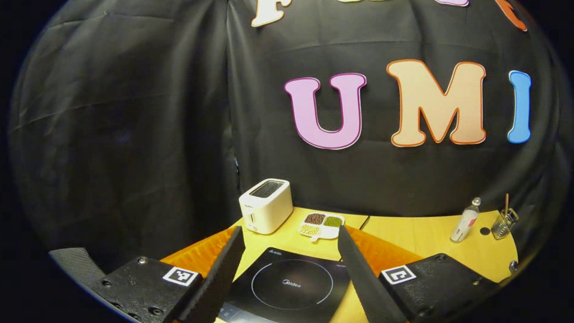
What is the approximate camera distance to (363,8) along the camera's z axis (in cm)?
43.6

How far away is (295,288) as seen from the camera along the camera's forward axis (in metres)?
0.340

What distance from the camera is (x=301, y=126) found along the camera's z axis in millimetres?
725

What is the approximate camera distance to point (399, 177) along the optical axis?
61.6 cm

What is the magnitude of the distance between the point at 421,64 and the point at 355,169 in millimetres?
498

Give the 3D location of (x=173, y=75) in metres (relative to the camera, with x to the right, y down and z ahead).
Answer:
(-0.433, -0.353, 0.557)

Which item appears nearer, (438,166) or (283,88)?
(438,166)

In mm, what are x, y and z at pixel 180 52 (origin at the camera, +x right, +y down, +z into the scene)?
(-429, -472, 551)

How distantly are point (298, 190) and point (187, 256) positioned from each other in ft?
2.447

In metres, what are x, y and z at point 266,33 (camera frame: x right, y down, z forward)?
(-0.092, -0.620, 0.646)

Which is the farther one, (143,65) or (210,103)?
(210,103)

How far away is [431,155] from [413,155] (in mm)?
71

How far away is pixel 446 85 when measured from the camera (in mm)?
419

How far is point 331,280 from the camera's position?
13.95 inches

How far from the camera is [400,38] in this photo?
43.3cm

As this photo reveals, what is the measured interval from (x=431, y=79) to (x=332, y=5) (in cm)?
49.2

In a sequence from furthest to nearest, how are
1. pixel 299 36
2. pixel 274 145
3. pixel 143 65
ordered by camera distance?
1. pixel 274 145
2. pixel 299 36
3. pixel 143 65

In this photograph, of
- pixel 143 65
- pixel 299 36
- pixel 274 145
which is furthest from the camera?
pixel 274 145

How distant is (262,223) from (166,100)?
597mm

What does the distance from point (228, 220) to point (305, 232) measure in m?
0.441

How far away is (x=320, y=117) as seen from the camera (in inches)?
26.91

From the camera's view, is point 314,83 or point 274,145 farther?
point 274,145

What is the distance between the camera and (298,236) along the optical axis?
61.2 cm
